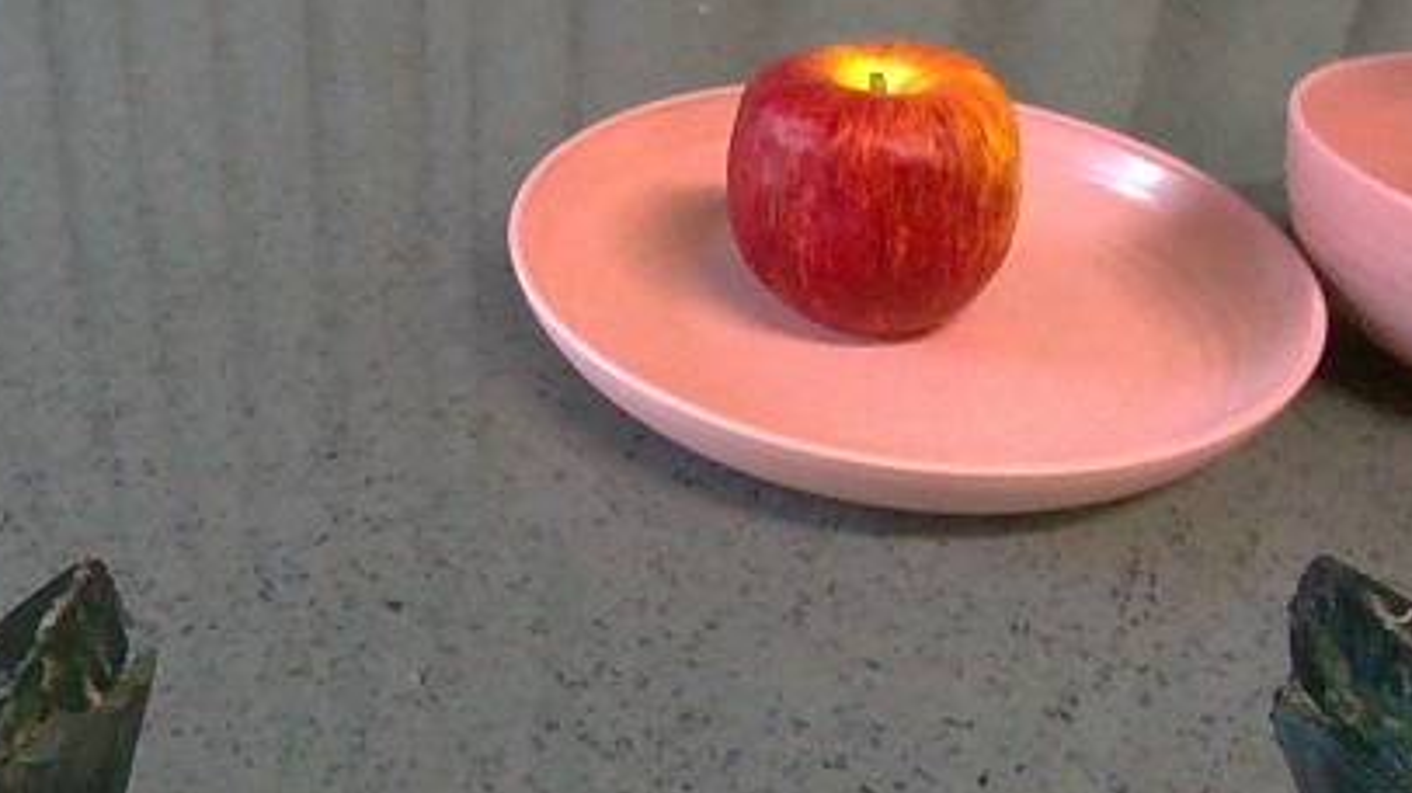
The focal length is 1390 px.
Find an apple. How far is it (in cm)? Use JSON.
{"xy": [874, 147], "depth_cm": 30.9}
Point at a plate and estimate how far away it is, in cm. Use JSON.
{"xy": [1142, 328], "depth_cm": 34.8}
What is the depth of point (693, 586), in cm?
27.3
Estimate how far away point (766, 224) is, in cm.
32.9
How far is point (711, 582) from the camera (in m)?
0.274
